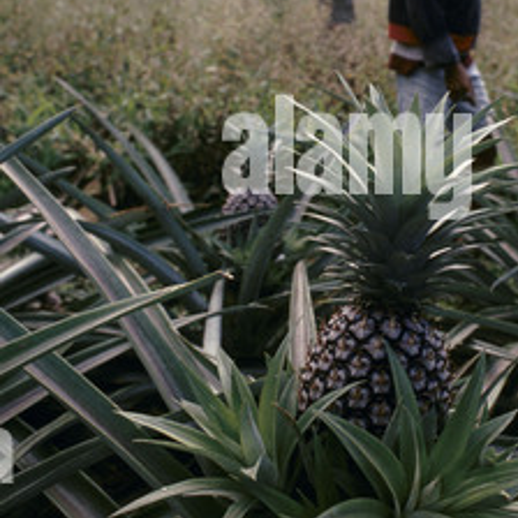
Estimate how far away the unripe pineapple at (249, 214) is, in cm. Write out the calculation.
Opposite edges: (222, 206), (275, 206)
True size ≈ 14.8 cm
Size in pixels = 275 - 222 = 53 px
Focal length ≈ 740 px
Distance from the camera = focal length × true size / size in pixels = 740 × 14.8 / 53 = 206.6 cm
